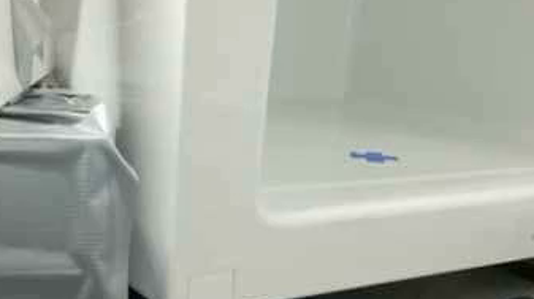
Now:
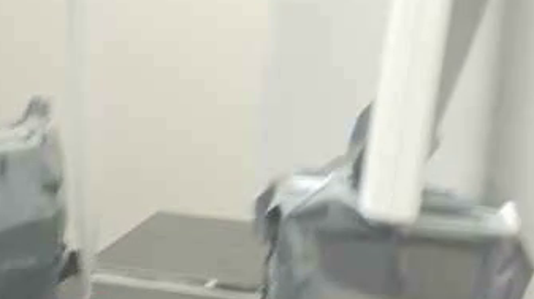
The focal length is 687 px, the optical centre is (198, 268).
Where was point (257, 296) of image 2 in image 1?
out of view
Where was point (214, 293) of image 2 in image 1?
out of view
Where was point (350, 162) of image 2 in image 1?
out of view
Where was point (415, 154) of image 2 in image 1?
out of view
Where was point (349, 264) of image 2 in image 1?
out of view
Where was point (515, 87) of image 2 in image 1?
out of view
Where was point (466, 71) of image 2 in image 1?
out of view
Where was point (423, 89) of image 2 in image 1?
out of view
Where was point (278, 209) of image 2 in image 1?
out of view
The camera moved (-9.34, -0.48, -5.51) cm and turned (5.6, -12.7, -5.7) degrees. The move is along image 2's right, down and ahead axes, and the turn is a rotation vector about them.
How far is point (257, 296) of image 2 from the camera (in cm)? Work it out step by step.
In image 1: out of view, so can't triangulate
Depth ≈ 50.5 cm
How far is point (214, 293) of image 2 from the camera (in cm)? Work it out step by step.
In image 1: out of view, so can't triangulate
Depth ≈ 51.0 cm
